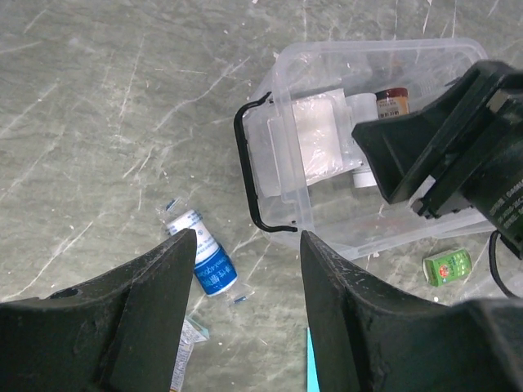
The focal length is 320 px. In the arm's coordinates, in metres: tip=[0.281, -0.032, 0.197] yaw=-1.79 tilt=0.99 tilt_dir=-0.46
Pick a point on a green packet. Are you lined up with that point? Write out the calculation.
Green packet: pixel (445, 267)
Where the gripper would land if it went straight down: (207, 230)
Error right in the image ≈ 0.297 m
Error up in the image ≈ -0.049 m
Image right, in the arm's axes = (cos(yaw), sin(yaw)) = (cos(-1.79), sin(-1.79)) = (-0.217, -0.976)
Image up, in the arm's axes = (-sin(yaw), cos(yaw)) = (0.976, -0.217)
Move = error right * image right + error up * image up = 0.297 * (-0.217, -0.976) + (-0.049) * (0.976, -0.217) = (-0.112, -0.279) m
New position = tip + move = (0.281, -0.032) + (-0.112, -0.279) = (0.169, -0.311) m
Length of the move = sqrt((-0.112)^2 + (-0.279)^2) = 0.301 m
Lined up (within 0.02 m)? 0.301 >= 0.02, so no
